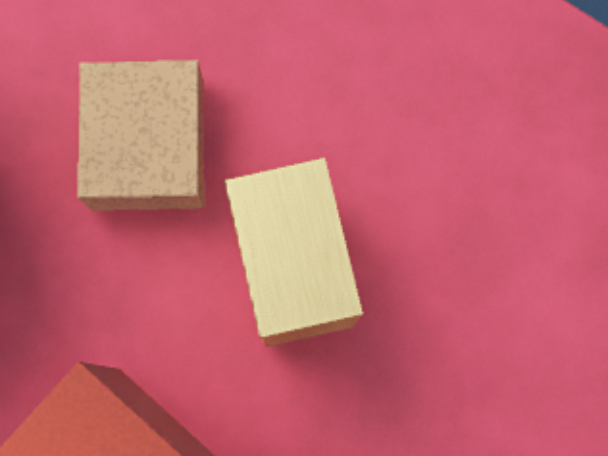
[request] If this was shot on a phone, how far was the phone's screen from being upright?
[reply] Around 79°
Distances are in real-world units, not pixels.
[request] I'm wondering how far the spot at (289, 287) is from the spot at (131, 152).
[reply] Around 10 cm
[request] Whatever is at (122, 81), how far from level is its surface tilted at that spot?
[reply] Around 0°
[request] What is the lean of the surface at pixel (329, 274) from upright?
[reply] Around 90°
